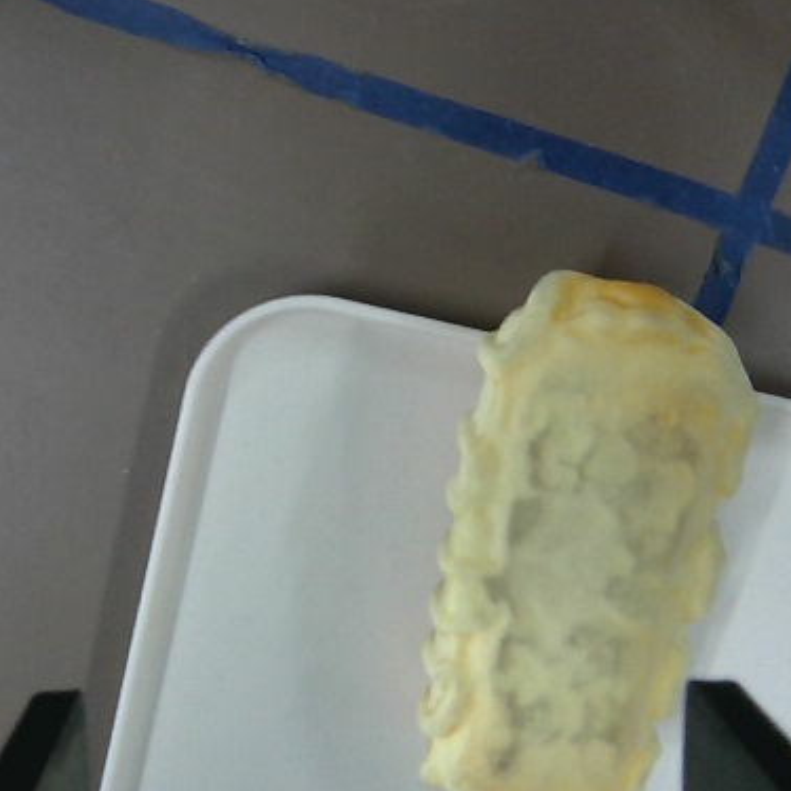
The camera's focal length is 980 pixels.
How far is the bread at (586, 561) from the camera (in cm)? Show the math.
Physical size: about 6.6 cm
Edge pixels: (450, 529), (711, 592)
Apparent size = sqrt((711 - 450)^2 + (592 - 529)^2) = 268 px
Distance from the camera = focal length * physical size / apparent size = 980 * 6.6 / 268 = 24.1 cm
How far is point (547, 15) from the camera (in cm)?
26.0
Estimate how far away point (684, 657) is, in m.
0.253
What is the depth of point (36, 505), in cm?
28.8
